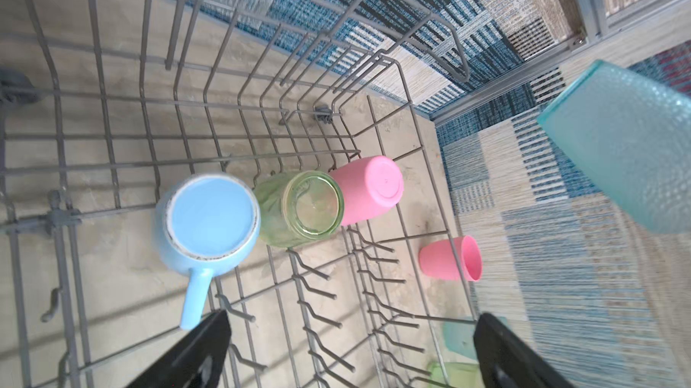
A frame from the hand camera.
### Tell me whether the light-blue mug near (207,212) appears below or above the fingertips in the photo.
above

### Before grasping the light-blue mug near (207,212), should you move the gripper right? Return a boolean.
false

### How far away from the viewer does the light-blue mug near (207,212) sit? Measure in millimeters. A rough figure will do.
175

